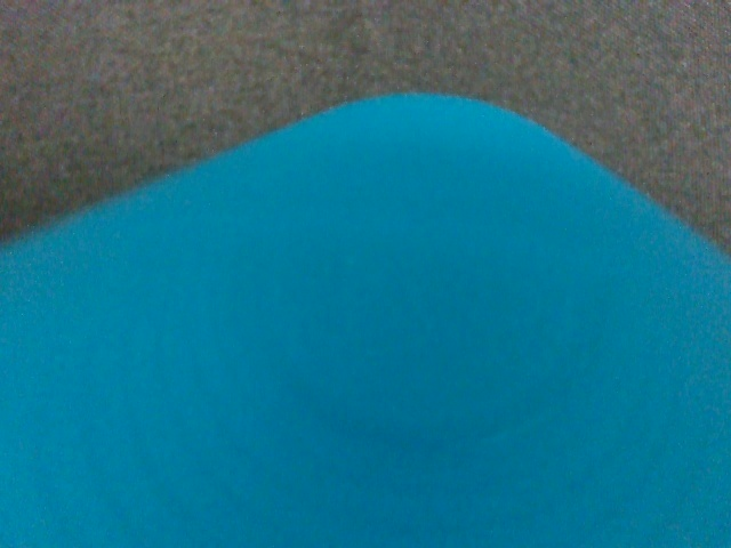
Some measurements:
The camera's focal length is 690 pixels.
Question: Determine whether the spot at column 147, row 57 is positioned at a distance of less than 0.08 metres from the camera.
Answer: No

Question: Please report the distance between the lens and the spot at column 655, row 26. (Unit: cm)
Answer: The camera sees the spot at column 655, row 26 at a depth of 10.7 centimetres.

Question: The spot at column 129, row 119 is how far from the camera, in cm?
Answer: Relative to the camera, the spot at column 129, row 119 sits at a depth of 10.9 centimetres.

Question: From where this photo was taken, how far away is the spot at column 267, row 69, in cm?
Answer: The distance between the lens and the spot at column 267, row 69 is 10.8 centimetres.

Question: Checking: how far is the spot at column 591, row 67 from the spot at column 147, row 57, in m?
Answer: The direct distance between the spot at column 591, row 67 and the spot at column 147, row 57 works out to 0.068 metres.

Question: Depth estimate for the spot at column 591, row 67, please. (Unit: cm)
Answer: In this image, the depth of the spot at column 591, row 67 is roughly 10.8 centimetres.

